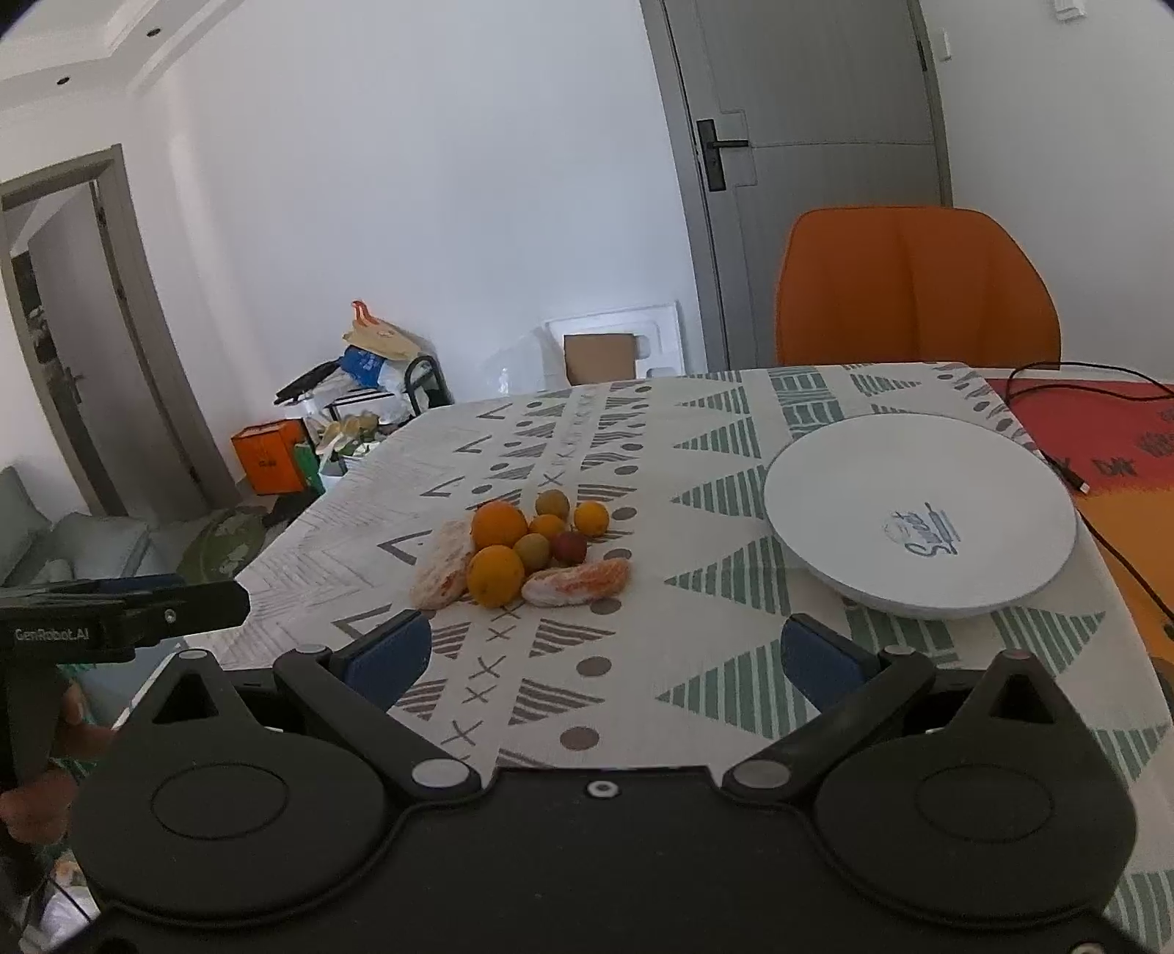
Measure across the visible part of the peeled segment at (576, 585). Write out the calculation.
Actual span: about 6.9 cm
Edges: (521, 595), (630, 576)
Span in the image = sqrt((630 - 521)^2 + (595 - 576)^2) = 111 px
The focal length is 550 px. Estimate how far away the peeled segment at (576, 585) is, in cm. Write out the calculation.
Distance from the camera = focal length * actual span / span in the image = 550 * 6.9 / 111 = 34.2 cm
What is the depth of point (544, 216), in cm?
165.6
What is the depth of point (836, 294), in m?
0.719
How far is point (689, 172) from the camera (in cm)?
148.6
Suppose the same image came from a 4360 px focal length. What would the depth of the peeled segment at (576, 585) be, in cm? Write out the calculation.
Distance from the camera = focal length * actual span / span in the image = 4360 * 6.9 / 111 = 271.0 cm
